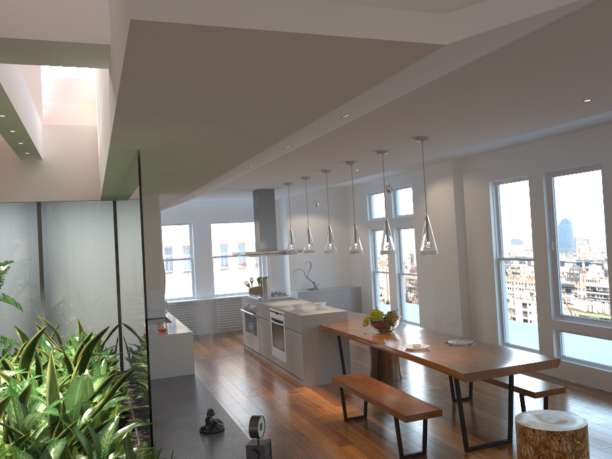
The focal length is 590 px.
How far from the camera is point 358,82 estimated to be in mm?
2063

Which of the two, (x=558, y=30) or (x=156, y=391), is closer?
(x=558, y=30)

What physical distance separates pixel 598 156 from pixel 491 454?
3.25m

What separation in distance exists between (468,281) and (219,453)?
17.0 ft

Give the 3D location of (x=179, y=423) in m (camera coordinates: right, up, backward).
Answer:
(-0.97, -1.48, -4.52)

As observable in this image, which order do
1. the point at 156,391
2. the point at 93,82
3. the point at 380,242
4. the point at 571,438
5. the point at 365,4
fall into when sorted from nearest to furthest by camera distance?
the point at 365,4
the point at 571,438
the point at 156,391
the point at 93,82
the point at 380,242

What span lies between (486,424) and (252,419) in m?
3.21

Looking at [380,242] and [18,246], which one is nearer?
[18,246]

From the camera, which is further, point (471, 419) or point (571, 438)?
point (471, 419)

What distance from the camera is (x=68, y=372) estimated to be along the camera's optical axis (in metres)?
4.58

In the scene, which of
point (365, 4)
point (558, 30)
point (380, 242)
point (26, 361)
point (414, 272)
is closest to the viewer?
point (365, 4)

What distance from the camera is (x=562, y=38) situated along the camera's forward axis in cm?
248

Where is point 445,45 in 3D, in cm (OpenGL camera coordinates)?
(41, 54, -169)

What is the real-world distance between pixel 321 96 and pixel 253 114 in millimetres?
389

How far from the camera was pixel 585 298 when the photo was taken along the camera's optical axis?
6251mm

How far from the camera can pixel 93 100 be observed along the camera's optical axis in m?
6.66

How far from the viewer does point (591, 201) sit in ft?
20.0

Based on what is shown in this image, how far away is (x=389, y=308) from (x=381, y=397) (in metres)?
5.74

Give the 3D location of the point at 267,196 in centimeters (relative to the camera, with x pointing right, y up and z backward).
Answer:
(-60, 51, -906)

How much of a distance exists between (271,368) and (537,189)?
4.09m

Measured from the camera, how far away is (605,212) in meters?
5.94

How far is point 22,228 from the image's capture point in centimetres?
628

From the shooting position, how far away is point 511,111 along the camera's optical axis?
4.01 m
